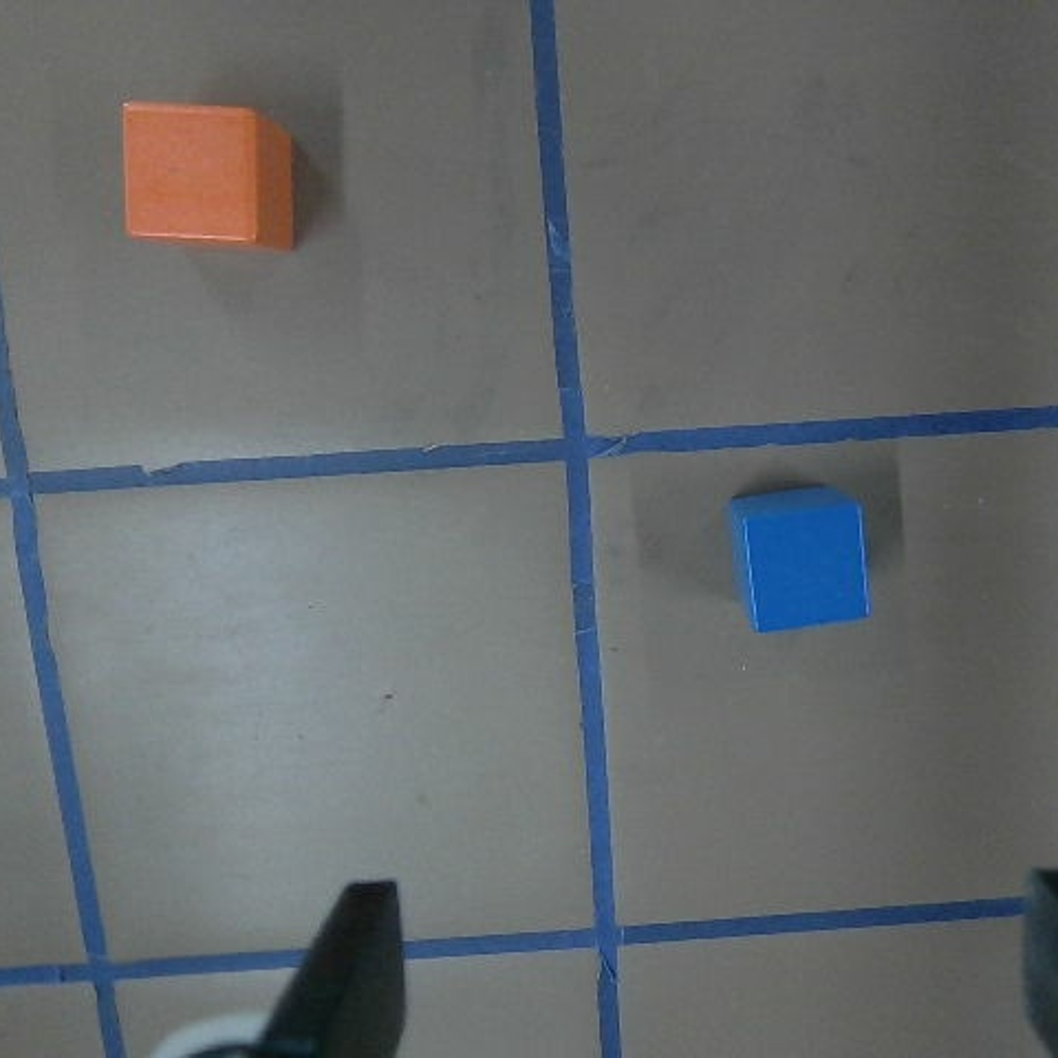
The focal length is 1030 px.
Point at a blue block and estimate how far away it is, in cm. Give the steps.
Pixel: (799, 538)
Edge pixels: (791, 490), (810, 625)
Span in the image = sqrt((810 - 791)**2 + (625 - 490)**2) = 136 px
Physical span ~ 5.9 cm
Depth = focal length * physical span / span in the image = 1030 * 5.9 / 136 = 44.7 cm
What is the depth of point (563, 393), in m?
0.45
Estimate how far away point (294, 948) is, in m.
0.49
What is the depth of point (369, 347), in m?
0.44
